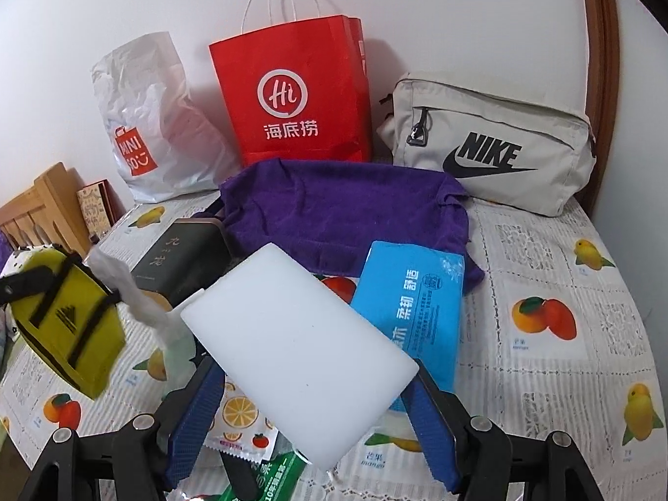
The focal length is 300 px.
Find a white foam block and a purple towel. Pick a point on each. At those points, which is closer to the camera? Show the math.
White foam block: pixel (315, 367), depth ≈ 9.6 cm
Purple towel: pixel (323, 210), depth ≈ 41.5 cm
Comparison: 9.6 < 41.5
Answer: white foam block
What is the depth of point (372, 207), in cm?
40.4
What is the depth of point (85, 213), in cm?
79.0
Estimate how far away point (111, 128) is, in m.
0.408
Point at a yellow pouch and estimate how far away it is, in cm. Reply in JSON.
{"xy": [76, 332], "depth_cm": 17.0}
